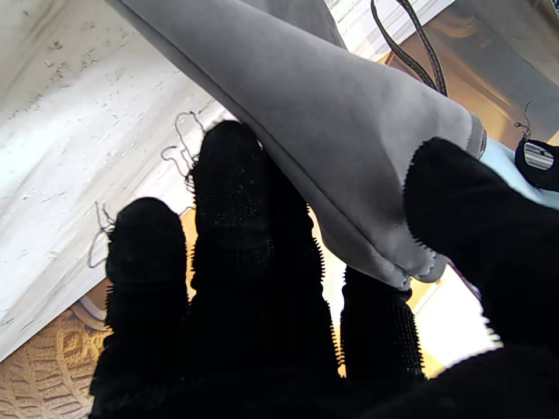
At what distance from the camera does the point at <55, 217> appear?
260 millimetres
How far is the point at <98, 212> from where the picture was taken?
308 millimetres
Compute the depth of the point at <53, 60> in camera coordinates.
147 millimetres
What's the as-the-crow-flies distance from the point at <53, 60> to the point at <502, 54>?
981 millimetres
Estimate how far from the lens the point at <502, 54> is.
780 millimetres
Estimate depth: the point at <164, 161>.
321 millimetres
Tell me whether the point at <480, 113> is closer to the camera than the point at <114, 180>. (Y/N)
N
